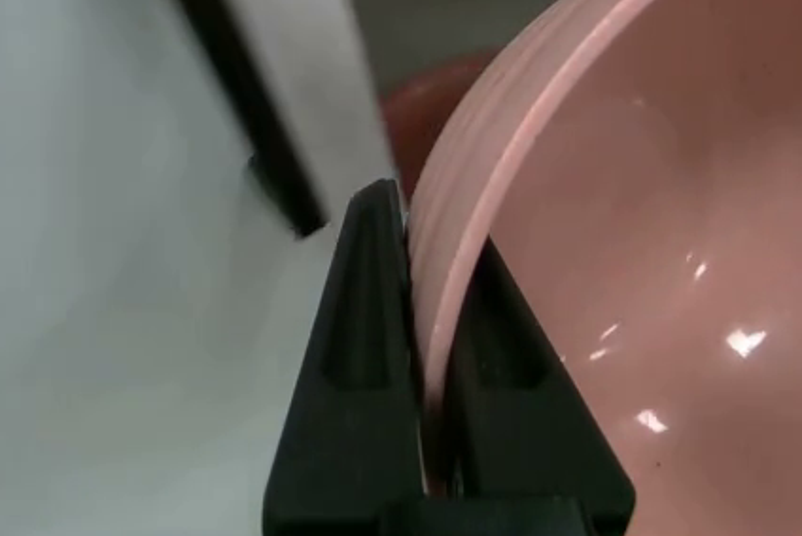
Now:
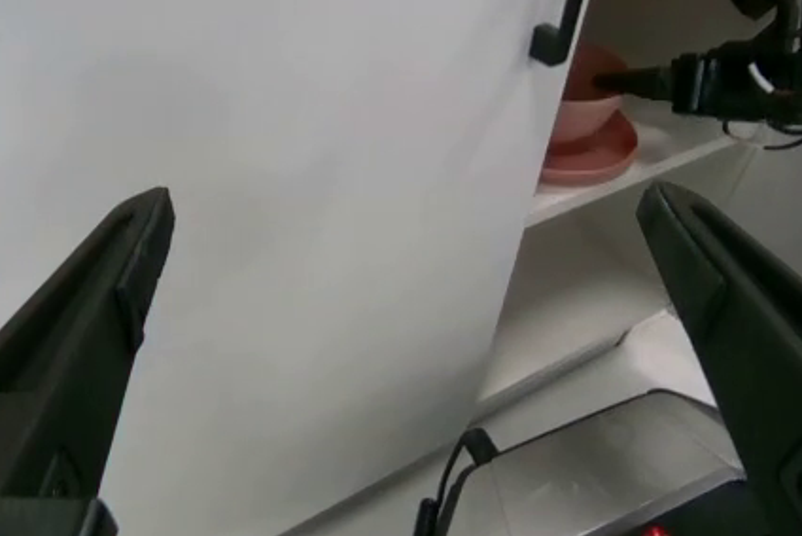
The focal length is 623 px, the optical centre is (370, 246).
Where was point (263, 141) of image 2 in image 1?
out of view
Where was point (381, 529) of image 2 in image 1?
out of view
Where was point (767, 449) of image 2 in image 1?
on the gripper
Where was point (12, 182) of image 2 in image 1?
out of view
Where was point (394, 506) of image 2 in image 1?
out of view
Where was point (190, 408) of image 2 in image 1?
out of view
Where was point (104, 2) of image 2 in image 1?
out of view
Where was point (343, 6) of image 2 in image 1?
out of view
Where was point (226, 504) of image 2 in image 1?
out of view
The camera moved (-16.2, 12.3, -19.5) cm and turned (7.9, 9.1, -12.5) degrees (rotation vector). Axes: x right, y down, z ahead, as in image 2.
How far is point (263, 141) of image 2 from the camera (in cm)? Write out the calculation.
Match in image 1: out of view, so can't triangulate
Depth by eye ≈ 29.9 cm
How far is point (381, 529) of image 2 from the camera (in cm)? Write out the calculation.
Match in image 1: out of view, so can't triangulate
Depth by eye ≈ 70.9 cm
